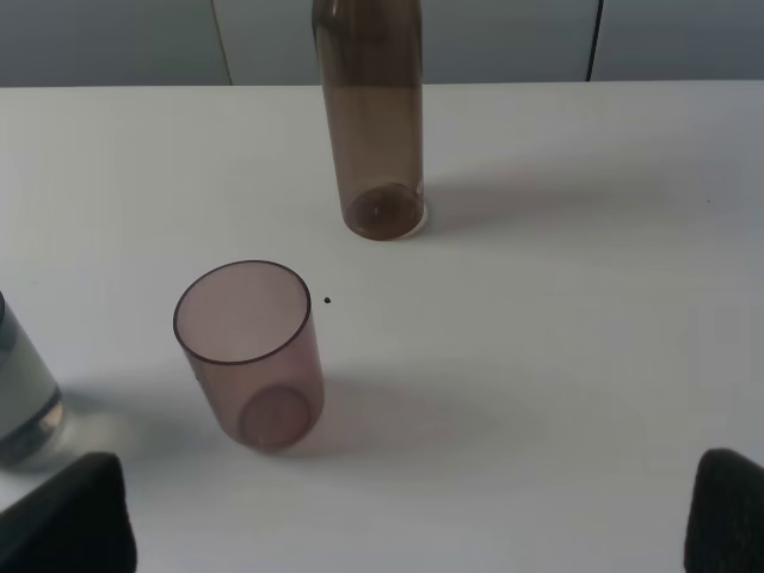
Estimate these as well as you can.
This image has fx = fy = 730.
To head to the mauve cup, should the bottle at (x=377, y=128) move down or up in the image?
[A] up
[B] down
B

Which horizontal direction in the frame leads the bottle to the mauve cup?
[A] right
[B] left
B

Is the mauve cup over 3 centimeters wide?
[A] No
[B] Yes
B

